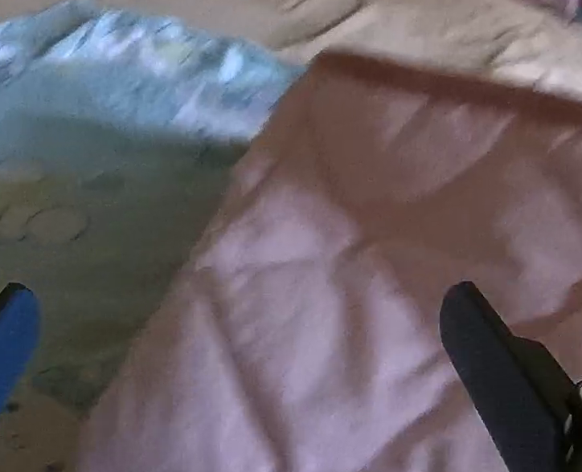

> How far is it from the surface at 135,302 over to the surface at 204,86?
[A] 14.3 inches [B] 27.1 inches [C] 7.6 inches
C
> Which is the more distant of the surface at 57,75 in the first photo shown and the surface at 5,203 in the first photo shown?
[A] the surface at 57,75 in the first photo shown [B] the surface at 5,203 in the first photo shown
A
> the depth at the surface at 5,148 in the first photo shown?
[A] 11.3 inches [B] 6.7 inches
A
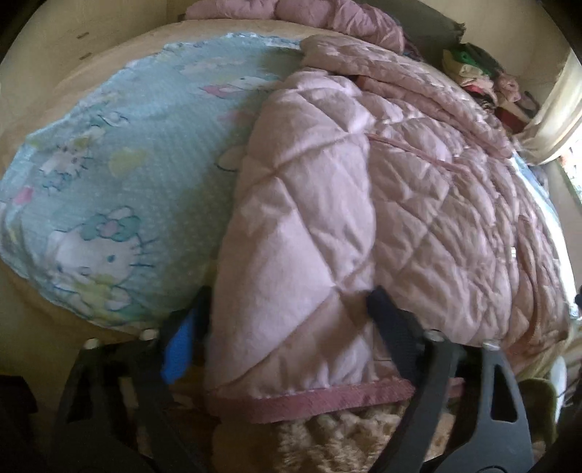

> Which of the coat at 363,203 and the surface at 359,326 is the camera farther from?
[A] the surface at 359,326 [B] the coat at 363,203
B
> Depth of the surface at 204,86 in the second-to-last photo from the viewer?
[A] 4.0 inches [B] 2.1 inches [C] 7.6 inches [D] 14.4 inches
D
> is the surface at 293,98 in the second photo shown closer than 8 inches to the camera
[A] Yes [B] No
A
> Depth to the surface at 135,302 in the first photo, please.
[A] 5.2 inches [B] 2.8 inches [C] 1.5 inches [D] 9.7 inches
D
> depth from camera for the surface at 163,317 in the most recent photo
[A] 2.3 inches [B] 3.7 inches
B
